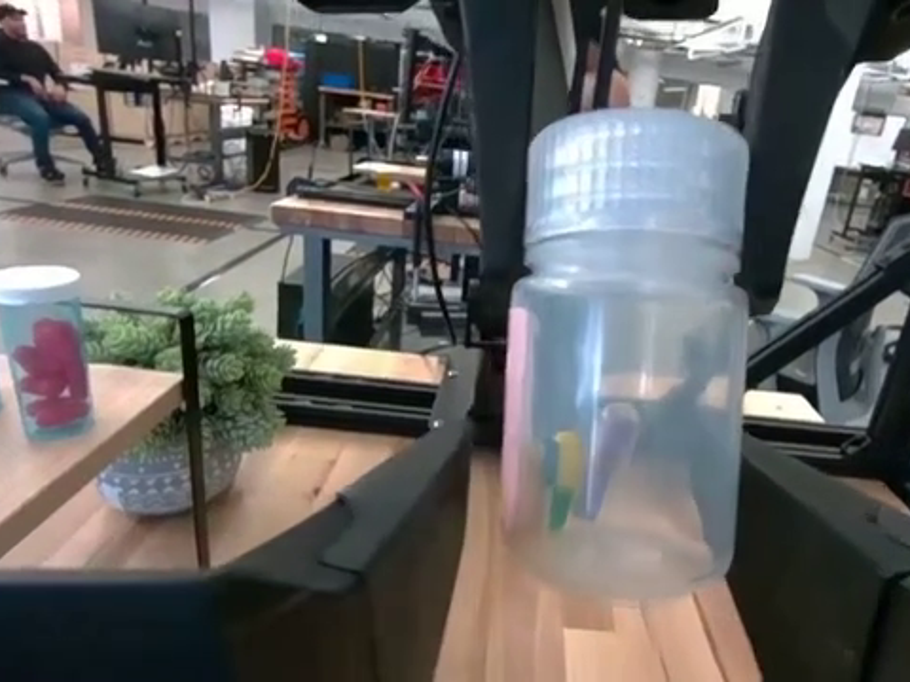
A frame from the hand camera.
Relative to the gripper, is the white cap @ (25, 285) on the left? yes
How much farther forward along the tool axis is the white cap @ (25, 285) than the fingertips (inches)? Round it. 4 in
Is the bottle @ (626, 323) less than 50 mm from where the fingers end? yes
